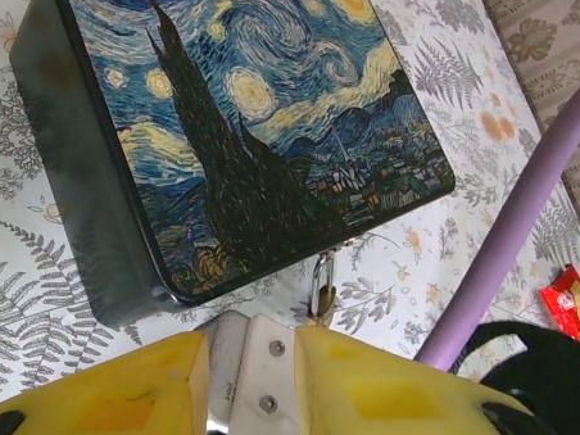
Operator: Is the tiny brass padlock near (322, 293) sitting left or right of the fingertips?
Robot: Right, no doubt.
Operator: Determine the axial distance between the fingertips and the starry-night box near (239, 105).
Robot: Roughly 17.6 centimetres ahead of the tips.
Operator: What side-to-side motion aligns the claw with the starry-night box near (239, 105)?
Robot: About 0.4 centimetres left.
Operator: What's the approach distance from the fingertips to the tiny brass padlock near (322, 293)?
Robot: Approximately 18.7 centimetres.
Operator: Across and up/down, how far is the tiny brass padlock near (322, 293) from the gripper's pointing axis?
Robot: Move the gripper 4.9 centimetres right and 14.1 centimetres down.
